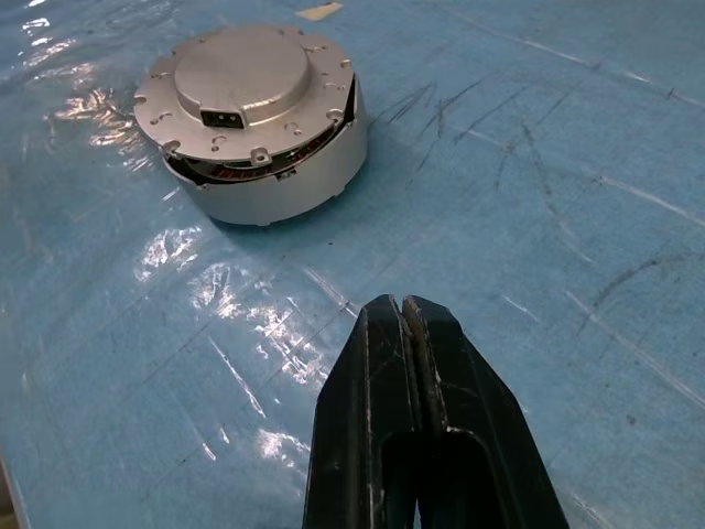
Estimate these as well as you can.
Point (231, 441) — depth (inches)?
Around 5.9 in.
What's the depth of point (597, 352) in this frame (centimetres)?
Around 13.8 cm.
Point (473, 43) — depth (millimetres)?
Around 242 mm.
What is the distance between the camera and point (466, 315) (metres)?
Around 0.155 m.
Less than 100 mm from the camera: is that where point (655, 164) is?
No.
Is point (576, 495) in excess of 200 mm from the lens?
No.
